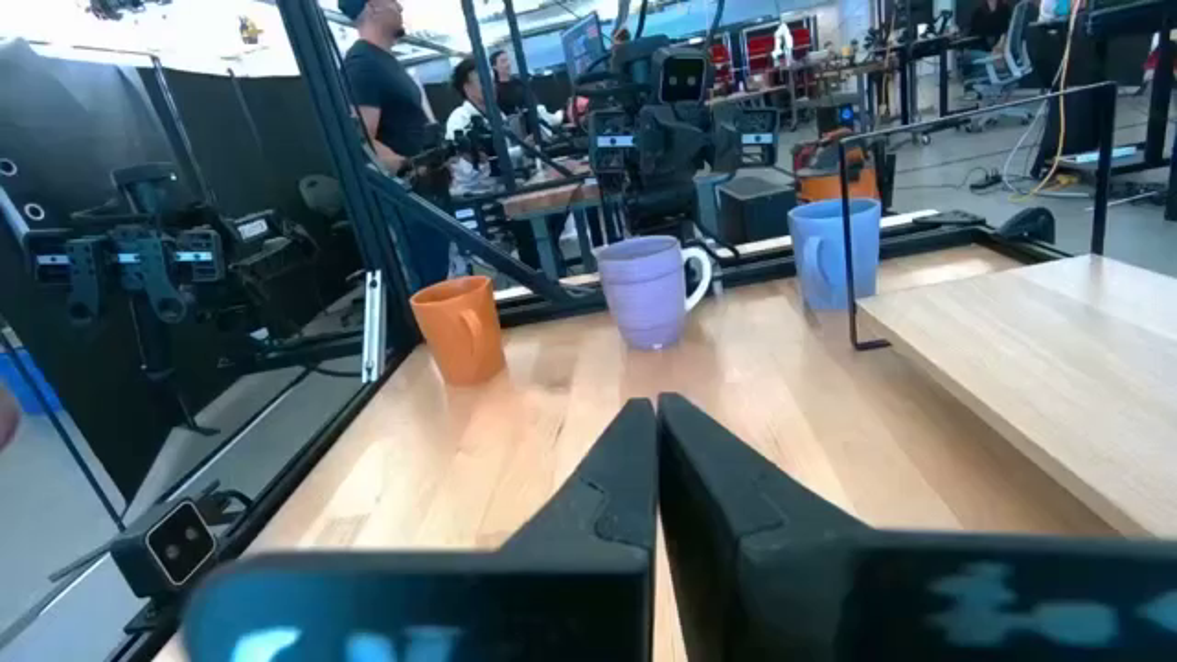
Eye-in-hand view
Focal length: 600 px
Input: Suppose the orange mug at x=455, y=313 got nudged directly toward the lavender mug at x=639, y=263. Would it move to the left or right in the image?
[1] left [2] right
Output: 2
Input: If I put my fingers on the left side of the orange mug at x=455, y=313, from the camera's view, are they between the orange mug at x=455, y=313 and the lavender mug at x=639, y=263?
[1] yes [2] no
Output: 2
